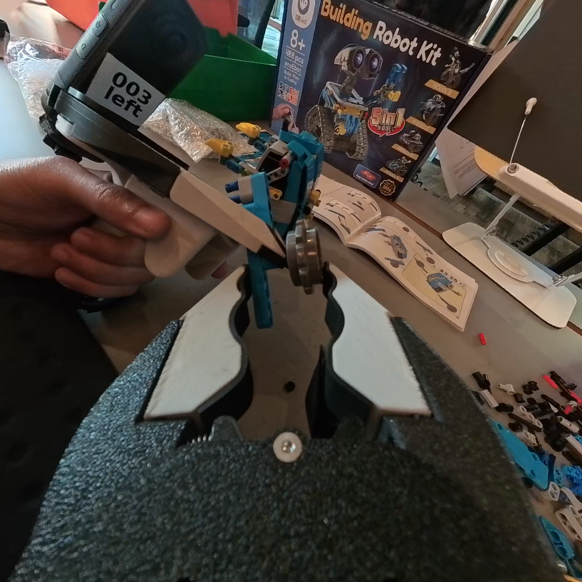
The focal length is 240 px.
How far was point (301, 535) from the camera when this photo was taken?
0.04 metres

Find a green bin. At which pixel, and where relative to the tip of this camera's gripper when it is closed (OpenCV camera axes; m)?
(227, 85), offset (-0.117, -0.363, 0.297)

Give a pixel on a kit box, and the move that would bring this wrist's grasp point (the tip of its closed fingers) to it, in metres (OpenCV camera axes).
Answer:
[378, 78], offset (0.139, -0.322, 0.235)

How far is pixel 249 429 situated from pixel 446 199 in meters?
3.08

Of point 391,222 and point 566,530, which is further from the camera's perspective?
point 391,222

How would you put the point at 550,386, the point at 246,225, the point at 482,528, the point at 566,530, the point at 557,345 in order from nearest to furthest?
the point at 482,528 < the point at 246,225 < the point at 566,530 < the point at 550,386 < the point at 557,345

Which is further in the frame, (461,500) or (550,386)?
(550,386)

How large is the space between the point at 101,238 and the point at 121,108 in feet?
0.31

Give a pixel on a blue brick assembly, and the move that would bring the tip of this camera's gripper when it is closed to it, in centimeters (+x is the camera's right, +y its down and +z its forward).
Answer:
[261,283], offset (-1.6, 1.1, -1.3)

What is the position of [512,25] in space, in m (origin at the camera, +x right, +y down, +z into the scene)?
(1.209, -1.448, 1.332)

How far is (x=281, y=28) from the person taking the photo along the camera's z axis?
0.42 metres

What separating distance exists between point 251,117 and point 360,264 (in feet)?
1.47

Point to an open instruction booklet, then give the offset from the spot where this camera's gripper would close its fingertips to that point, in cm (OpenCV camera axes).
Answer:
[393, 245], offset (15.2, -5.2, 20.7)

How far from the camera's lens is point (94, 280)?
158 mm

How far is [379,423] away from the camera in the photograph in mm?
63

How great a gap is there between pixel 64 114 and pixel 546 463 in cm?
42.4

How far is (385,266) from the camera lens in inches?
12.92

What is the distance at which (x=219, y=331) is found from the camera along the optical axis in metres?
0.09

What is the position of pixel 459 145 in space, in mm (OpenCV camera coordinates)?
(815, -702, 1182)

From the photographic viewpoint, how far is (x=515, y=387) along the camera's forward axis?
27.0 cm

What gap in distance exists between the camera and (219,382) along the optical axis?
6.9cm
